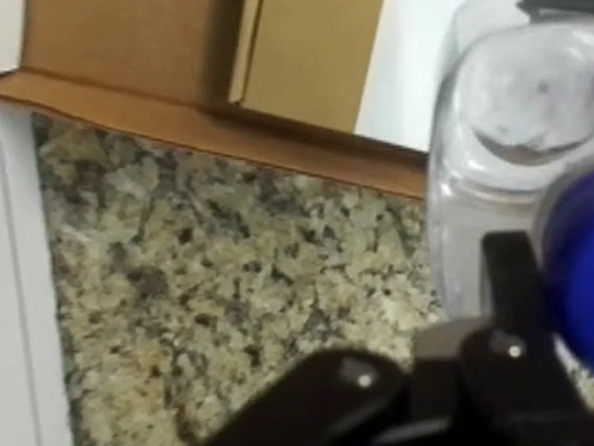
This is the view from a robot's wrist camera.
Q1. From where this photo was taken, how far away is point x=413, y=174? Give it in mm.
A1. 424

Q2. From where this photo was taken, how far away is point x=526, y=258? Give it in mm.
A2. 154

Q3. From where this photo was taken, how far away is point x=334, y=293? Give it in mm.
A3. 477

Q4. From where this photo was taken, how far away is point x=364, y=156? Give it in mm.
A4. 434

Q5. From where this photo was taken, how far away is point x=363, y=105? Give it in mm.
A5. 419

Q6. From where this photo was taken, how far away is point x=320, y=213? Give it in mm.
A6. 467

